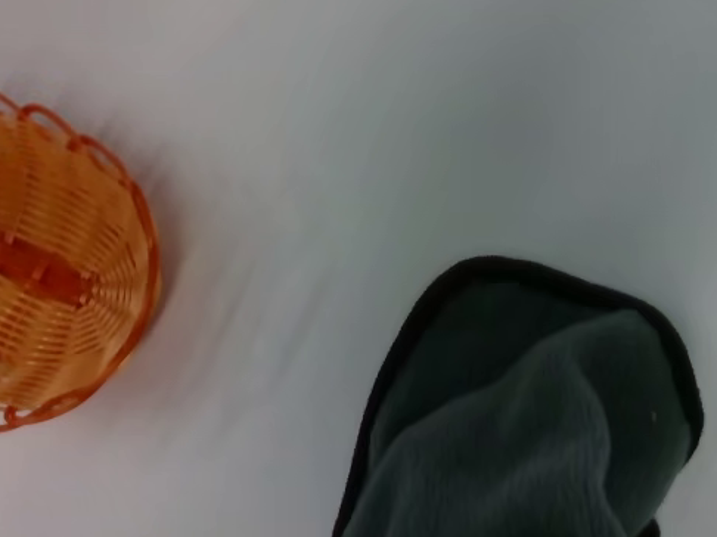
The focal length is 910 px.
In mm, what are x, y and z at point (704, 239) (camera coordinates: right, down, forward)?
(127, -11, 345)

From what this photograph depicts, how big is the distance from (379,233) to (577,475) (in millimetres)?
138

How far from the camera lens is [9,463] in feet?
1.230

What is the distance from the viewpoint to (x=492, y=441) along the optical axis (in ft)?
0.913

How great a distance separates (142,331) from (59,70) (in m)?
0.114

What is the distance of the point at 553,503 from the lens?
246 mm

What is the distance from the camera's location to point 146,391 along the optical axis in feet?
1.211

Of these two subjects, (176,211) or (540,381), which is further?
(176,211)

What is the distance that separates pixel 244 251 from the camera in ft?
1.199

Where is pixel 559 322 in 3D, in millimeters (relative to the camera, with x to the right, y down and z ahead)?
(73, 20, 338)

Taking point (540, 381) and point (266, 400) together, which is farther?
point (266, 400)

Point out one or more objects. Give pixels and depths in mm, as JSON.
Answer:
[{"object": "towel", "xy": [517, 452], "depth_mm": 271}]

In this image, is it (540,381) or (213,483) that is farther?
(213,483)

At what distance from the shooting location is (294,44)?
365mm

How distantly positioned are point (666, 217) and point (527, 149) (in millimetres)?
57

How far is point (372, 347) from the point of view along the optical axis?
1.177ft

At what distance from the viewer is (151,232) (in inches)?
14.47
